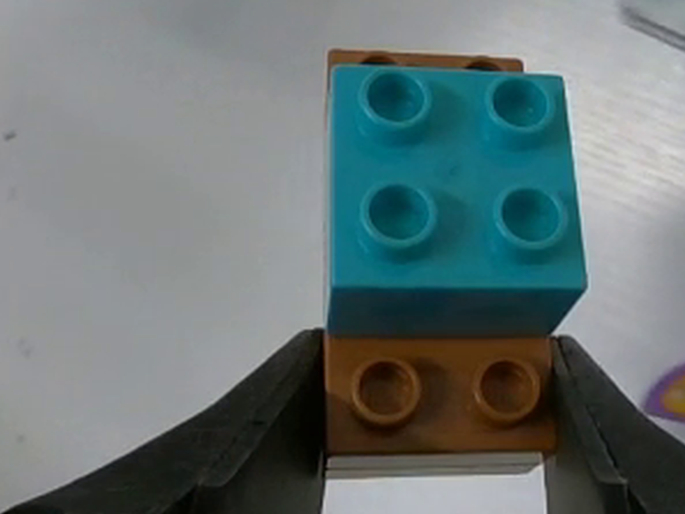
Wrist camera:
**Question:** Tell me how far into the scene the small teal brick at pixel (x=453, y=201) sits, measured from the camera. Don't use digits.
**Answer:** Eleven centimetres.

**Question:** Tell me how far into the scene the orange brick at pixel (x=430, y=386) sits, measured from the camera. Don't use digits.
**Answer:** Twelve centimetres.

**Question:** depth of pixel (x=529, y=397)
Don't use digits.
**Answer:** Twelve centimetres.

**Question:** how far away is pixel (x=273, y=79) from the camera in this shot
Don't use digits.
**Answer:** Thirty-five centimetres.

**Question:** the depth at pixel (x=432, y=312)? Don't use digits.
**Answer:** Eleven centimetres.

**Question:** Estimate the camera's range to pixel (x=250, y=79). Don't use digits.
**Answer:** Thirty-six centimetres.

